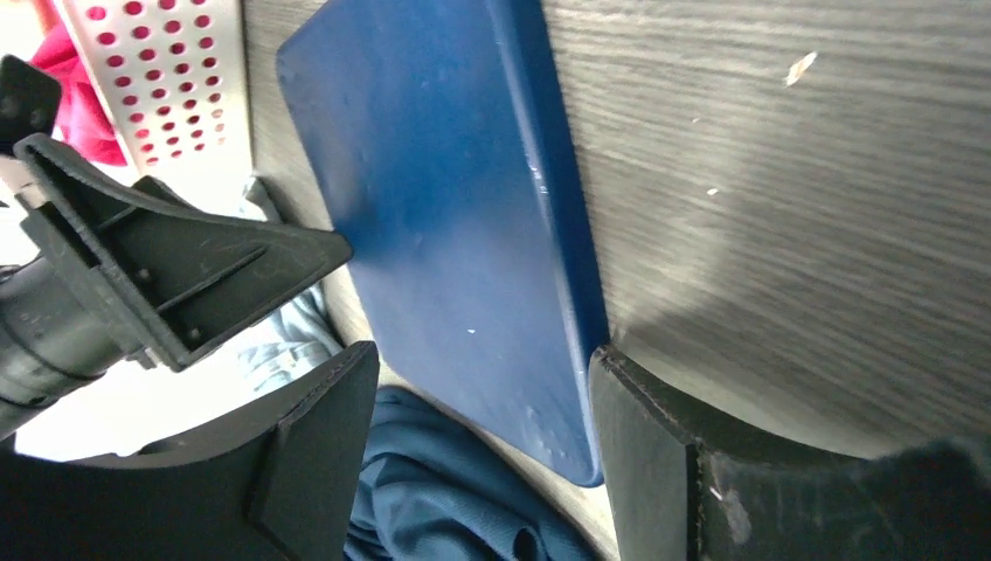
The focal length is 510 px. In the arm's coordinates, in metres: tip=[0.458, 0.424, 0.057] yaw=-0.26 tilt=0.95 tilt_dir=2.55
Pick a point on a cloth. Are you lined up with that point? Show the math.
Cloth: pixel (445, 505)
Where the gripper would land, going straight down: (535, 319)
Error right in the image ≈ -0.038 m
Error up in the image ≈ -0.136 m
Image right, in the arm's axes = (cos(yaw), sin(yaw)) = (cos(-0.26), sin(-0.26)) = (0.966, -0.257)
Image up, in the arm's axes = (-sin(yaw), cos(yaw)) = (0.257, 0.966)
Move = error right × image right + error up × image up = -0.038 × (0.966, -0.257) + (-0.136) × (0.257, 0.966) = (-0.072, -0.122) m
Goal = tip + move = (0.458, 0.424) + (-0.072, -0.122) = (0.386, 0.302) m
Length of the move = √((-0.072)² + (-0.122)²) = 0.142 m
Lined up (within 0.02 m)? 0.142 ≥ 0.02, so no
